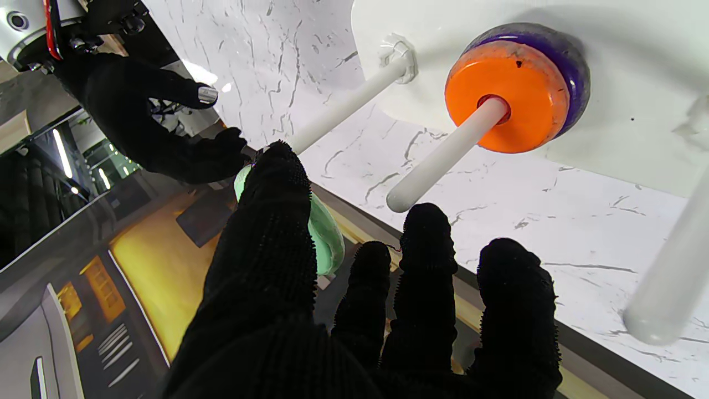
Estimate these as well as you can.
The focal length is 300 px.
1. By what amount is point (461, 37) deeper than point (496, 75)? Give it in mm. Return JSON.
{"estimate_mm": 25}
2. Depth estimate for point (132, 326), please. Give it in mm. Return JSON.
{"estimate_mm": 783}
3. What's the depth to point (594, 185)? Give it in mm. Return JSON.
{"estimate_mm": 179}
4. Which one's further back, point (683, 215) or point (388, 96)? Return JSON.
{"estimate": "point (388, 96)"}
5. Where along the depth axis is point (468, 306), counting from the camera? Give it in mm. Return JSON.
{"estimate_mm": 567}
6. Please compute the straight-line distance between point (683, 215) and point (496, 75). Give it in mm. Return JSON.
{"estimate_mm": 72}
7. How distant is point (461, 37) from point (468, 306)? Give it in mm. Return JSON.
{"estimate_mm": 532}
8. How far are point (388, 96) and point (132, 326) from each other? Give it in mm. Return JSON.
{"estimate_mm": 902}
